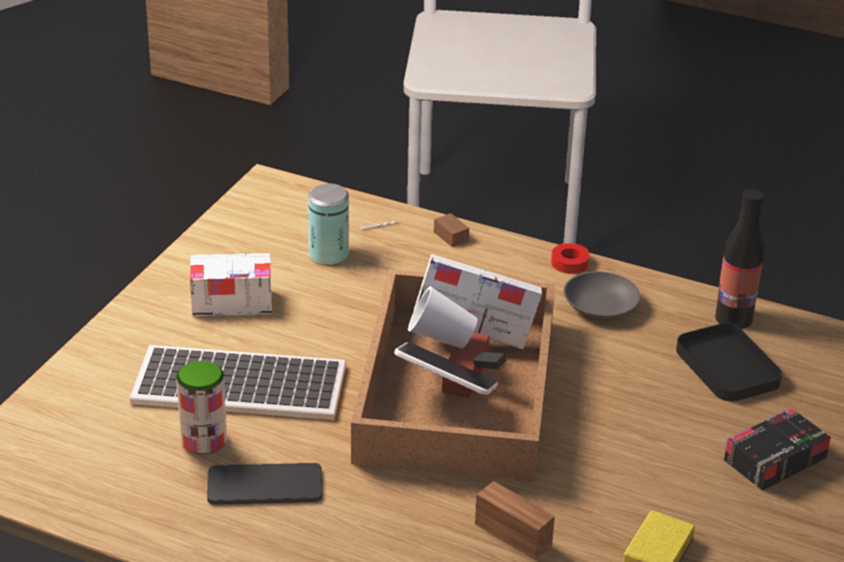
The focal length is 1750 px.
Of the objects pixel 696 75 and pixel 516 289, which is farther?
pixel 696 75

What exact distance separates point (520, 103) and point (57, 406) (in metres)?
1.722

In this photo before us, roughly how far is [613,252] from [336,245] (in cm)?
156.7

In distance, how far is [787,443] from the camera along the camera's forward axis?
2458 mm

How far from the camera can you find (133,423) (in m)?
2.524

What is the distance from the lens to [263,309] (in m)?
2.745

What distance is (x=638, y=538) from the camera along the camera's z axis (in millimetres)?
2315

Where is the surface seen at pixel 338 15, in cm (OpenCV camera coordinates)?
(-25.2, -80.8, 531.6)

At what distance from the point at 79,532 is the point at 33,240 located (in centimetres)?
204.3

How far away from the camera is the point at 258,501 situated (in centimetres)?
238.7

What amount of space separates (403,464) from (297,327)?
1.212ft

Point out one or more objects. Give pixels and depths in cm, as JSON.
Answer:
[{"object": "can", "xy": [328, 224], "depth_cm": 281.6}, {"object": "box", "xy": [230, 284], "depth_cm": 271.3}]

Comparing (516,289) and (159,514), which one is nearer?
(159,514)

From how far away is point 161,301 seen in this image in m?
2.773

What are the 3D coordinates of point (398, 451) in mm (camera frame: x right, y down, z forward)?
(-32, 238, 2440)

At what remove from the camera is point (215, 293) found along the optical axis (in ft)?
8.924

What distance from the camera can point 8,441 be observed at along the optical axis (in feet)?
8.154

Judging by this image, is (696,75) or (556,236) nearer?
(556,236)
